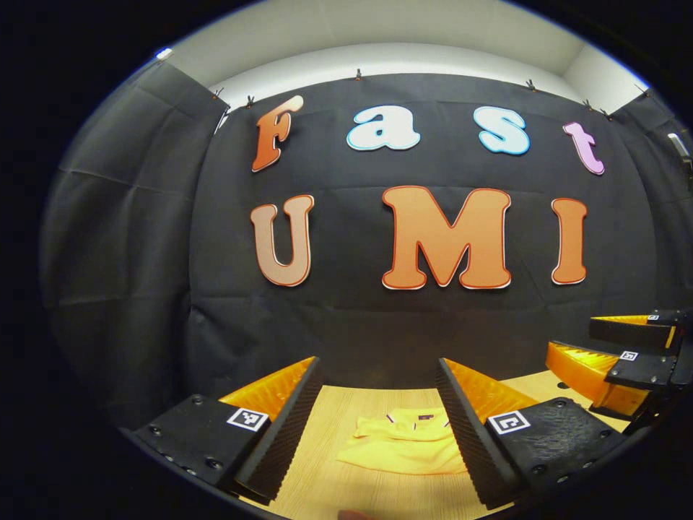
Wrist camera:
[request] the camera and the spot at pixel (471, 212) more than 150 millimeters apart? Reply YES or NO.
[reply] YES
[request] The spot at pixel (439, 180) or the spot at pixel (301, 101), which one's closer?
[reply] The spot at pixel (439, 180)
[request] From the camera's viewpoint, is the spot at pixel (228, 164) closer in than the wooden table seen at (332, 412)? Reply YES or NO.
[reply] NO
